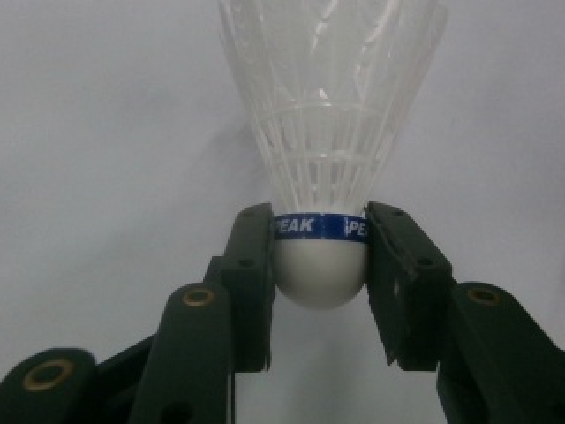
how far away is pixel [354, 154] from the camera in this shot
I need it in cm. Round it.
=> 8 cm.
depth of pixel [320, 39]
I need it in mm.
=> 74 mm.
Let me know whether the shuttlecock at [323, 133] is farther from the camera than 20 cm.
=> No.
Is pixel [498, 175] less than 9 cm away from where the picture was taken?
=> No.
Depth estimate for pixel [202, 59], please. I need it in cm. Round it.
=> 16 cm.
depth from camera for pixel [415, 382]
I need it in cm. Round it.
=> 13 cm.
